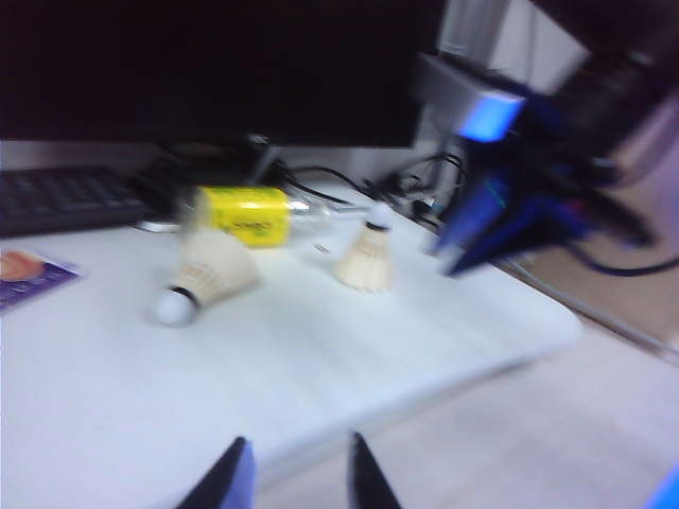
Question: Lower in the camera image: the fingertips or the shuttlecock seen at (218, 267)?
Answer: the fingertips

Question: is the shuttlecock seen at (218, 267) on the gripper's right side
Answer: no

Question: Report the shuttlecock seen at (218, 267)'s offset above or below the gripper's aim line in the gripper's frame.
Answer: down 11.7 cm

